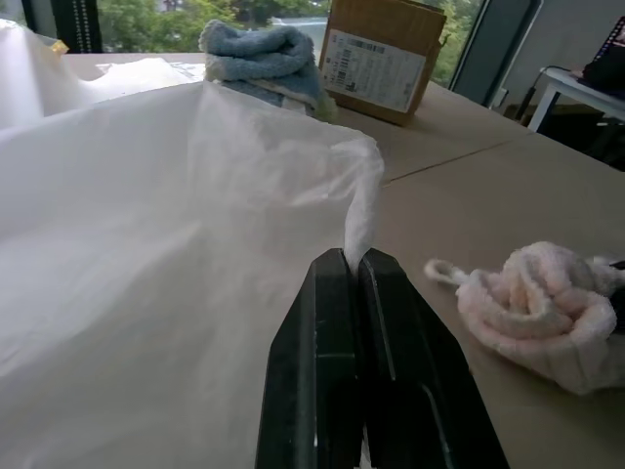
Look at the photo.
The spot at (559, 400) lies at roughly 0.208m from the camera.
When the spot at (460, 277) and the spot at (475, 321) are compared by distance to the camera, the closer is the spot at (475, 321).
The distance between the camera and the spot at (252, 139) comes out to 0.134m.
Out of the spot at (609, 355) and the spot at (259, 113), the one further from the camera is the spot at (609, 355).
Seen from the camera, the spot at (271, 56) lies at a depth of 0.361m.
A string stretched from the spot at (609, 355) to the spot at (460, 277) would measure 0.090m.
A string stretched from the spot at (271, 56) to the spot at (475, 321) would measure 0.292m.
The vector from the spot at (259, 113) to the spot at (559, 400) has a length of 0.216m.
